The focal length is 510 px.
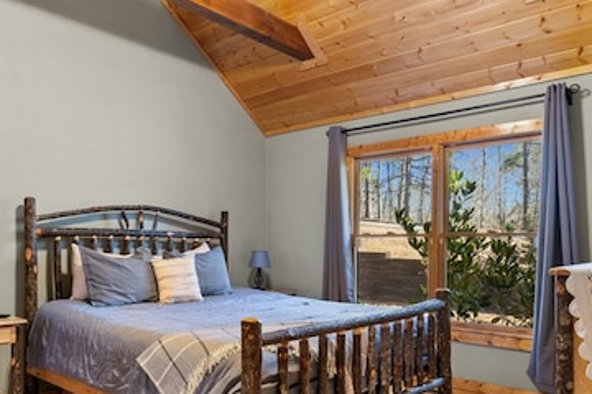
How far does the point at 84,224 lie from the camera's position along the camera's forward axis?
372 cm

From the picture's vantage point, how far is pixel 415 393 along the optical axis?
288 centimetres

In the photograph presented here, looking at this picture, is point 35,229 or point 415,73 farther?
point 415,73

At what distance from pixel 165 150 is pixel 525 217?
292 centimetres

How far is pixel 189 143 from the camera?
463 cm

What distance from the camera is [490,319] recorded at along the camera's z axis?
4.18 m

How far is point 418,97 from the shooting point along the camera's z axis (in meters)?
4.47

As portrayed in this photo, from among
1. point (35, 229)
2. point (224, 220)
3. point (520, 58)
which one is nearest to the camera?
point (35, 229)

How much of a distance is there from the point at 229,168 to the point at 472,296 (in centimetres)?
245

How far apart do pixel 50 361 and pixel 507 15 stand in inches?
145

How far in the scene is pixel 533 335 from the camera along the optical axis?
3.71m

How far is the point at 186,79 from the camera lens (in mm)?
4658

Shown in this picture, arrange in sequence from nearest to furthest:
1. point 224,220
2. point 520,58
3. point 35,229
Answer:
point 35,229, point 520,58, point 224,220

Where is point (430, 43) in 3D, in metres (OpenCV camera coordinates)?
(0.94, -1.10, 4.00)

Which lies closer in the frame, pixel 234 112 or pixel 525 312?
pixel 525 312

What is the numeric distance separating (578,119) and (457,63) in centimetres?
89

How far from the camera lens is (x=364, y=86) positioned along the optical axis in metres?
4.56

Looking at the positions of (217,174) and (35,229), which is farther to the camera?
(217,174)

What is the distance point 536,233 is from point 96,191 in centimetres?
328

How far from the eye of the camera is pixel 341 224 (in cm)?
465

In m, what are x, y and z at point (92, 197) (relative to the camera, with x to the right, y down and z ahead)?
(-1.57, 0.00, 3.78)

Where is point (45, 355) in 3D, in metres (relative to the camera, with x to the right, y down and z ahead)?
(-1.60, 1.01, 3.01)

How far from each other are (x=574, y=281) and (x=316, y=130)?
3.79 m
